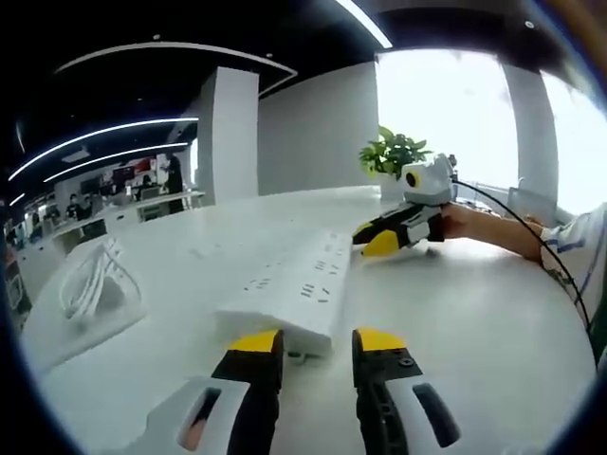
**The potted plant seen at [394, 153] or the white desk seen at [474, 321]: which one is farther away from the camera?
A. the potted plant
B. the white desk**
A

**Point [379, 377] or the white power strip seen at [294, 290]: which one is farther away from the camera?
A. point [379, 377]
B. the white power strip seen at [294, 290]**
B

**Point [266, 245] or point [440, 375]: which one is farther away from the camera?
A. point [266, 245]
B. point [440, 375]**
A

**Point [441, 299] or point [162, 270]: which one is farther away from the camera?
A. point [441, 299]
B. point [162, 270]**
B

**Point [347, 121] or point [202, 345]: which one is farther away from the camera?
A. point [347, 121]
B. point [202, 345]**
A

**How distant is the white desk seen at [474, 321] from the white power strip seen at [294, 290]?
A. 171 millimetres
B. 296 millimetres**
A

